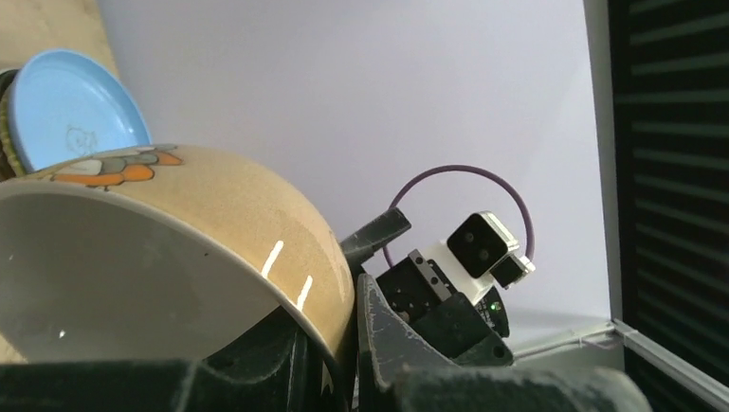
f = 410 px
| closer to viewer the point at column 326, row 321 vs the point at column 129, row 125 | The point at column 326, row 321 |
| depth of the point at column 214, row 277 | 6.0 in |
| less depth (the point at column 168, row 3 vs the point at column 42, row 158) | The point at column 42, row 158 |
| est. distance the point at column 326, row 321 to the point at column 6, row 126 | 17.0 in |
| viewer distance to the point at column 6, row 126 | 14.5 in |
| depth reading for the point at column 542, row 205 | 36.3 in |
